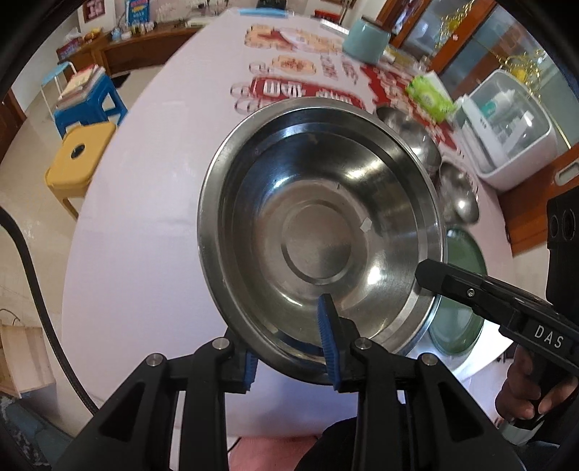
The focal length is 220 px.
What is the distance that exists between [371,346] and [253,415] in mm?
173

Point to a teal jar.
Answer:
(365,36)

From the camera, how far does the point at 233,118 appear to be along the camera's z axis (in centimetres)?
26.7

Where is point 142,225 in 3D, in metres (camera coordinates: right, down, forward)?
(-0.155, -0.022, 0.200)

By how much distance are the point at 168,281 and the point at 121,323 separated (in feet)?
0.234

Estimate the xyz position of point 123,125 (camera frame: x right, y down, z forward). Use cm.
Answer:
(-24.5, -17.9, 22.7)

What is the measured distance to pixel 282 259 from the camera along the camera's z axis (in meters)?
0.138

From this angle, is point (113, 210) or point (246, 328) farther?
point (113, 210)

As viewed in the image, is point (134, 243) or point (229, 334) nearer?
point (229, 334)

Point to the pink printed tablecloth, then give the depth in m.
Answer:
[152, 203], 0.210 m

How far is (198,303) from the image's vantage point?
0.194 metres

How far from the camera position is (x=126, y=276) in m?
0.182

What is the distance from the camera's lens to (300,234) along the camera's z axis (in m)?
0.145

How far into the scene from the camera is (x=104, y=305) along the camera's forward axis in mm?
166

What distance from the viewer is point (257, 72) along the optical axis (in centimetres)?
31.4

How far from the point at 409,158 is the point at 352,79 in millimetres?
398

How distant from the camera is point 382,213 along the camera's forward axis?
0.155m

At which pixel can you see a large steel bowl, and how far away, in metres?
(318,231), 0.150 metres

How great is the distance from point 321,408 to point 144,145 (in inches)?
14.85
